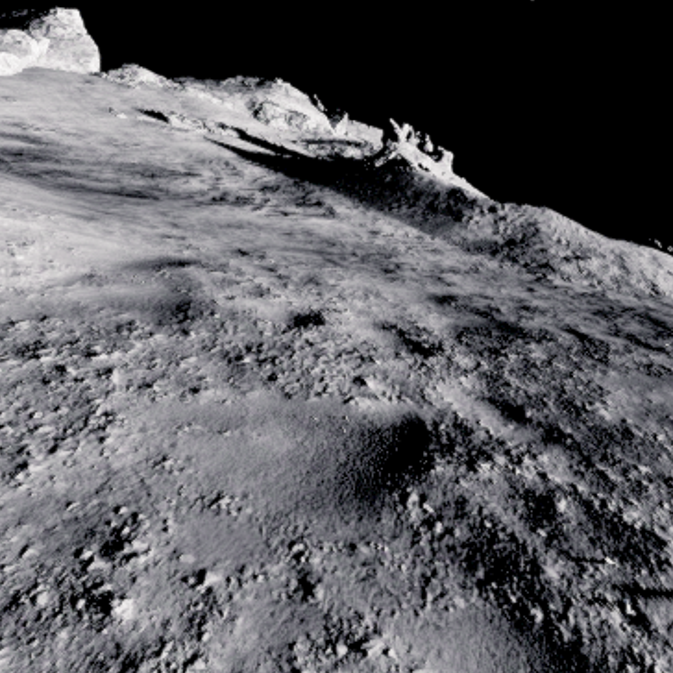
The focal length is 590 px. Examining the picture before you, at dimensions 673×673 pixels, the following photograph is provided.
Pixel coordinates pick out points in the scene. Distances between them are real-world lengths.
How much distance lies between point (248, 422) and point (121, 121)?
114 feet

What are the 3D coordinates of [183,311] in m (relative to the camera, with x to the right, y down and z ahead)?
(-1.23, -0.24, 4.95)

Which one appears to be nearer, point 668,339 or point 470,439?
point 470,439

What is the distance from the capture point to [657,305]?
51.5 ft

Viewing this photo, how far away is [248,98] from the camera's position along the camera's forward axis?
170 ft

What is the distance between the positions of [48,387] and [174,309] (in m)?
1.71

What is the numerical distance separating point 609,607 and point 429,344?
3.51m

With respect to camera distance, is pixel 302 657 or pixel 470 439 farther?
pixel 470 439

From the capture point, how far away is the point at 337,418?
11.5ft

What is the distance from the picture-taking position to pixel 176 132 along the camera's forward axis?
35.7 meters

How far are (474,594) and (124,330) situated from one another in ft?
9.81

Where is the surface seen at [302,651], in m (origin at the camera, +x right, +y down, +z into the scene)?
(-0.09, 0.92, 1.97)

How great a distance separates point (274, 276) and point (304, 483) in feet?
15.2

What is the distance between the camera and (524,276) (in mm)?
17019

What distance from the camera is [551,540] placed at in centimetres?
273

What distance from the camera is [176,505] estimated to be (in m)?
2.54

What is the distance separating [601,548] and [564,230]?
1073 inches

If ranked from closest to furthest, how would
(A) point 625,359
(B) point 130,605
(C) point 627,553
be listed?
(B) point 130,605, (C) point 627,553, (A) point 625,359

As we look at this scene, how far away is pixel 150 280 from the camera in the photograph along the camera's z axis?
570 centimetres

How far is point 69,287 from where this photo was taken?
506 cm

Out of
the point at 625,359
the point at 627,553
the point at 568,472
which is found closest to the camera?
the point at 627,553

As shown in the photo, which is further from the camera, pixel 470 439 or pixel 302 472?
pixel 470 439

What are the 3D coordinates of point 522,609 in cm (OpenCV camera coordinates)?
(68, 95, 228)
